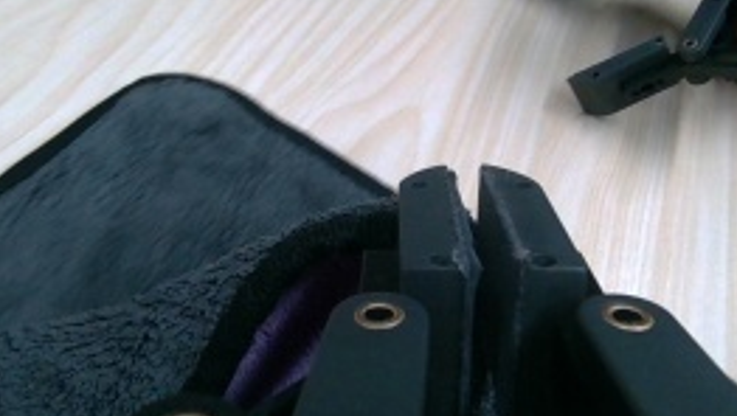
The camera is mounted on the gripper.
**Question:** Could you work out the distance between the point at (594, 158) and the point at (94, 23)? I need it in cm. Format: JSON
**Answer:** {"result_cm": 20.2}

**Question:** Could you work out the distance between the point at (172, 74) and the point at (704, 127)? I need it in cm. Format: JSON
**Answer:** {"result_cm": 22.8}

**Question:** Could you work out the distance between the point at (122, 327) and the point at (648, 184)? I need it in cm. Format: JSON
**Answer:** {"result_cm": 19.4}

**Question:** Distance of the point at (94, 23) from the lens? I need it in cm. Format: JSON
**Answer:** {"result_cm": 23.5}

